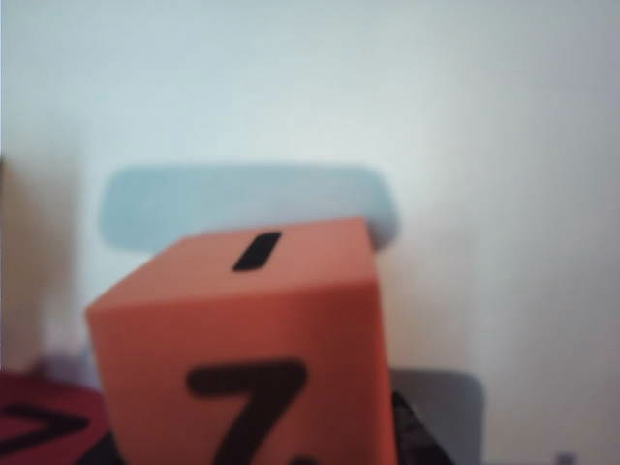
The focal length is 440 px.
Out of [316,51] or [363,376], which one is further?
[316,51]

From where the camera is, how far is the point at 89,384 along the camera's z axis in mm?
135

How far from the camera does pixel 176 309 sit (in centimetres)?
7.1

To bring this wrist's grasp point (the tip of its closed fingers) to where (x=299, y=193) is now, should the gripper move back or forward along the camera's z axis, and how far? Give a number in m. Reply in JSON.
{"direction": "forward", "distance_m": 0.027}

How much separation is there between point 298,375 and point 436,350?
6.4 centimetres

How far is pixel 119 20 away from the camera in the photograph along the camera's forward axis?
119 mm

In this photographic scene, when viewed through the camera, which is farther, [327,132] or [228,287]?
[327,132]

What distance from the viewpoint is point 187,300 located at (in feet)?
0.234

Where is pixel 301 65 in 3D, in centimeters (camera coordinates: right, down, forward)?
(-0.4, -4.5, 11.7)

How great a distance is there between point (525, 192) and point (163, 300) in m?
0.095

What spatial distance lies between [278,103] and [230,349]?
71mm

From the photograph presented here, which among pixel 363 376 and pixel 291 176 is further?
pixel 291 176

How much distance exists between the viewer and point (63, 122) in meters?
0.124

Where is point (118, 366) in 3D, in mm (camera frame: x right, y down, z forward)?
(-33, 22, 74)

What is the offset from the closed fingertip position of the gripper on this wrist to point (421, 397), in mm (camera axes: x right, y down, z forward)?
(39, 10, 33)

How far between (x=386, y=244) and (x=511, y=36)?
0.062 metres

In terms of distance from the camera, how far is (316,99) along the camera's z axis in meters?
0.118

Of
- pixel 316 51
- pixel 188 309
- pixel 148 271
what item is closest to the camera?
pixel 188 309

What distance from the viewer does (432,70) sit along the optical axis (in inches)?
4.52

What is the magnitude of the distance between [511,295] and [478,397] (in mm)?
31

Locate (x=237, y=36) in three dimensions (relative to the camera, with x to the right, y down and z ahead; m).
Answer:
(-0.021, -0.052, 0.117)

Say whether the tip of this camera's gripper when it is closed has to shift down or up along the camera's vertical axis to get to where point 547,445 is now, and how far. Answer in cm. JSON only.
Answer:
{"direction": "down", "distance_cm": 2.3}

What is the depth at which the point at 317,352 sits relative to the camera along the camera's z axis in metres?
0.074

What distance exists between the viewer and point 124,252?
129 mm

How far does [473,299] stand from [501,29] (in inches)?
2.80

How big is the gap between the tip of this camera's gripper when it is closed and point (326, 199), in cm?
5.6

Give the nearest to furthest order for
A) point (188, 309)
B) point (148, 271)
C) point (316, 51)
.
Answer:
point (188, 309) → point (148, 271) → point (316, 51)
